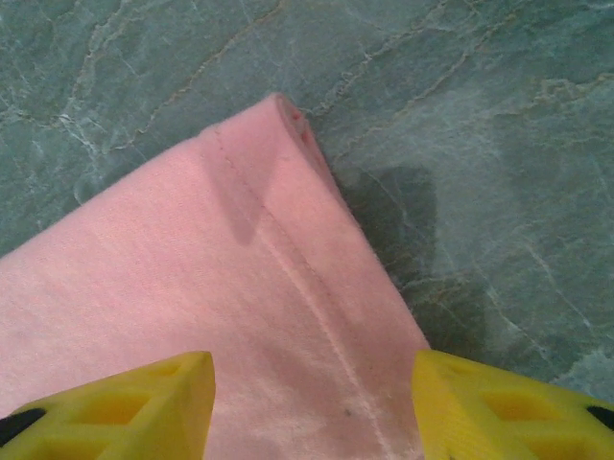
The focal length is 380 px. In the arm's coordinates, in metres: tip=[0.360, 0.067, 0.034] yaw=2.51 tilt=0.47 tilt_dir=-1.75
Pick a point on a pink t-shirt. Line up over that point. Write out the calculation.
Pink t-shirt: pixel (191, 287)
Where the gripper would land: (312, 367)
Offset right in the image ≈ -0.031 m
Offset up in the image ≈ 0.019 m
Image right, in the arm's axes = (cos(yaw), sin(yaw)) = (cos(2.51), sin(2.51)) = (-0.807, 0.590)
Image up, in the arm's axes = (-sin(yaw), cos(yaw)) = (-0.590, -0.807)
Move = offset right × image right + offset up × image up = -0.031 × (-0.807, 0.590) + 0.019 × (-0.590, -0.807) = (0.014, -0.034) m
New position = tip + move = (0.360, 0.067) + (0.014, -0.034) = (0.374, 0.033) m
Length of the move = √(0.014² + (-0.034)²) = 0.037 m
Already lined up (within 0.02 m)? 0.037 ≥ 0.02, so no
